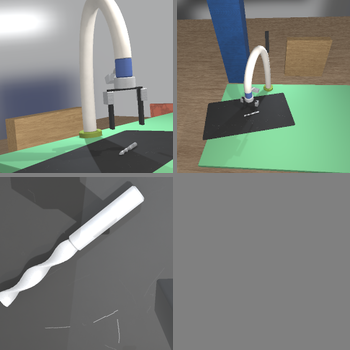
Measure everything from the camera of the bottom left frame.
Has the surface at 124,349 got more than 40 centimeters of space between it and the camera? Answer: no
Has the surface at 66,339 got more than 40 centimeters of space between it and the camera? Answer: no
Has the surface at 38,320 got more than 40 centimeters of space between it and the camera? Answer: no
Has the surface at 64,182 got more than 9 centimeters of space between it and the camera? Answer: yes
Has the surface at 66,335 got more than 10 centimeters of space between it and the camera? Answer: yes
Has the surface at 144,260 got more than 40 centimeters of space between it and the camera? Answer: no
